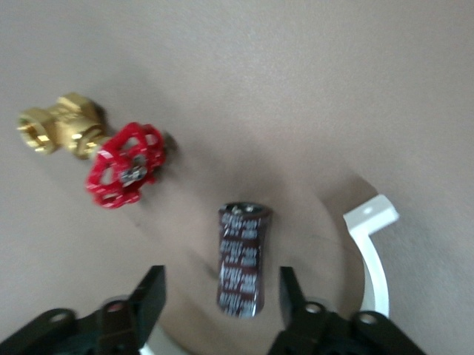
<question>Would the red wheel @ x=121, y=162 have to move leftward in the picture to reach its centre?</question>
<answer>no</answer>
<question>If someone pokes the left side of the dark capacitor @ x=243, y=269 from the camera's perspective, does it slide closer or farther with respect to the red wheel @ x=121, y=162?</question>
<answer>farther</answer>
